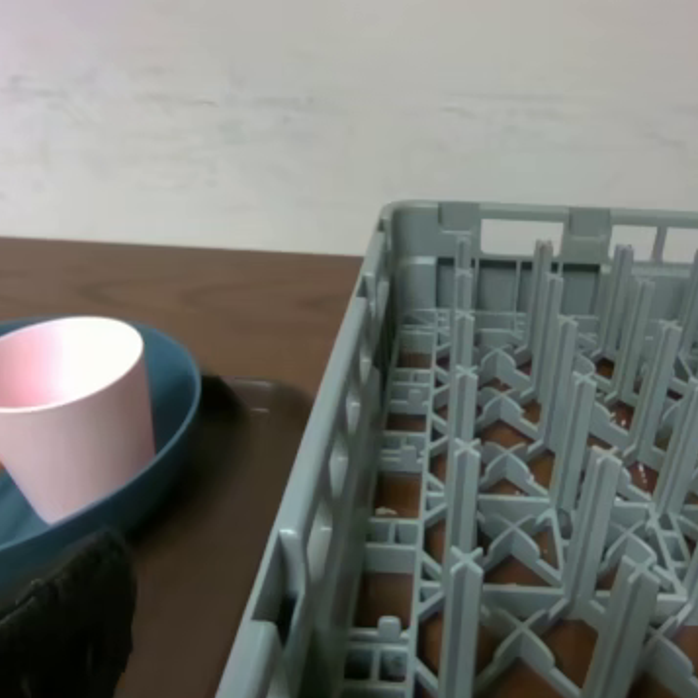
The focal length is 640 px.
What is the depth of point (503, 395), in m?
0.401
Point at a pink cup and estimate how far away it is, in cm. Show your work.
Location: (53, 382)
Edge pixels: (24, 329), (126, 482)
Size in the image = √((126 − 24)² + (482 − 329)²) = 184 px
True size ≈ 8.9 cm
Depth = focal length × true size / size in the image = 640 × 8.9 / 184 = 31.0 cm
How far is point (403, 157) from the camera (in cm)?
56.1
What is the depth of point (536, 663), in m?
0.251
